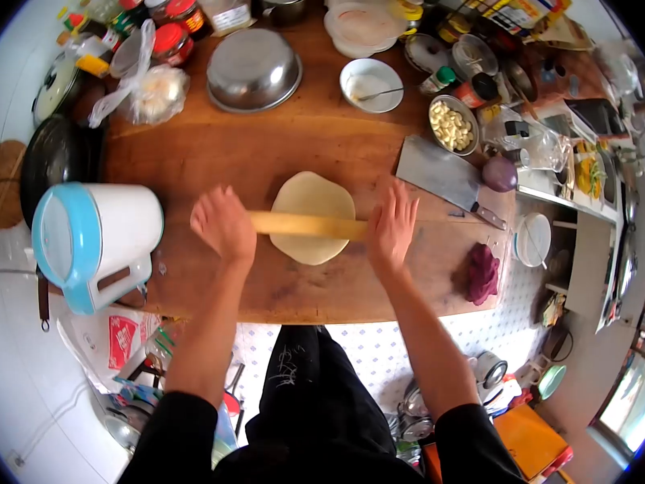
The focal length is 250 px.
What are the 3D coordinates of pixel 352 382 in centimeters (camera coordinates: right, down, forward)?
(8.2, 37.8, 58.8)

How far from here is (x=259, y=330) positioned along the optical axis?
48.88 inches

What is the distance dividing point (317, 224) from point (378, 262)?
0.403 ft

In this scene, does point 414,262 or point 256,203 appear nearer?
point 256,203

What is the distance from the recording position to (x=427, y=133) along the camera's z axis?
48.6 centimetres

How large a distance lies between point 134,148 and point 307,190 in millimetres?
428

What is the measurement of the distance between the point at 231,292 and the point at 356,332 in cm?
109.1

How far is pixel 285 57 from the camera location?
368 mm

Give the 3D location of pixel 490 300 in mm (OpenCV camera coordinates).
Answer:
(480, 164, 574)

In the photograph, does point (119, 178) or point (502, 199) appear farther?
point (502, 199)

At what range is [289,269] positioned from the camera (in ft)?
1.637

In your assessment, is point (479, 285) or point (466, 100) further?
point (479, 285)

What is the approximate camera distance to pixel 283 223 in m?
0.427

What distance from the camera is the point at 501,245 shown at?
54.9 centimetres

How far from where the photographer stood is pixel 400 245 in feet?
1.347

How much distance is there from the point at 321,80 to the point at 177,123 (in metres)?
0.326

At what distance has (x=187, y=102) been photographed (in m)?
0.423

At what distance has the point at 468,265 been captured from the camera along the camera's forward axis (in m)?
0.545

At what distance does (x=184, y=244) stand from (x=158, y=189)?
138 millimetres

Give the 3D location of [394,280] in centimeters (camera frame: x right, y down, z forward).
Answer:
(11.3, 6.1, 37.7)

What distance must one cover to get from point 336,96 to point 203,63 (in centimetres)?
30.2
